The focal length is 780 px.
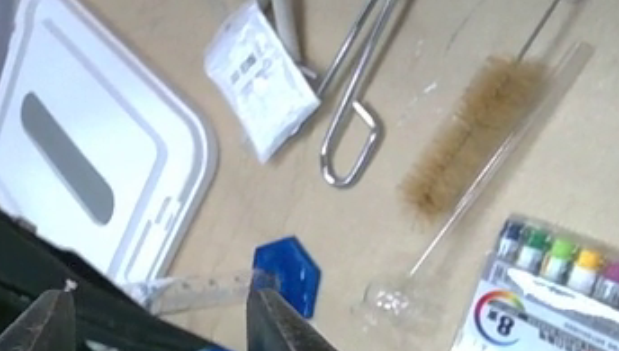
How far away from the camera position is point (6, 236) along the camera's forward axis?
0.18m

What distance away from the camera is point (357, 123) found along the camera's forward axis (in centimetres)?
45.7

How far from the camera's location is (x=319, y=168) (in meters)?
0.47

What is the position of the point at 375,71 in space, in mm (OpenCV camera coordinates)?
(34, -57, 450)

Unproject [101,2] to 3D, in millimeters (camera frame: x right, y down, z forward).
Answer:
(-169, -140, 622)

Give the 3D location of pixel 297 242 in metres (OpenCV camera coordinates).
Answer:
(-0.009, 0.041, 0.482)

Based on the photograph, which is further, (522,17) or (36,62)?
(36,62)

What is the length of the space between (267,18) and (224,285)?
17.6 cm

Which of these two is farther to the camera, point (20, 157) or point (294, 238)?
point (20, 157)

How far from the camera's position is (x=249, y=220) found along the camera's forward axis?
0.51 metres

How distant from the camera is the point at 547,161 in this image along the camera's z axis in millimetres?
386

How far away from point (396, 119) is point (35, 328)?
34.3 centimetres

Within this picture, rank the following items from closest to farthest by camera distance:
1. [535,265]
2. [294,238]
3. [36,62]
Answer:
[535,265]
[294,238]
[36,62]

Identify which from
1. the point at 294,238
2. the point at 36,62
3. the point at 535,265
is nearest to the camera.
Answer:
the point at 535,265

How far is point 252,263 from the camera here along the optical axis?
1.653ft

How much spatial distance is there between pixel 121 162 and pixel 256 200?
5.26 inches

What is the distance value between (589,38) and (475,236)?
0.10 metres

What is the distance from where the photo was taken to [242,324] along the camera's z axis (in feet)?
1.68

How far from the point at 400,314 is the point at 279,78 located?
155 mm

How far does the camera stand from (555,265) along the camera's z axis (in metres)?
0.37

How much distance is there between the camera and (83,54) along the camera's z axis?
61.6cm

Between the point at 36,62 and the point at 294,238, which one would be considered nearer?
the point at 294,238

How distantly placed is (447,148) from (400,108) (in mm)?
50
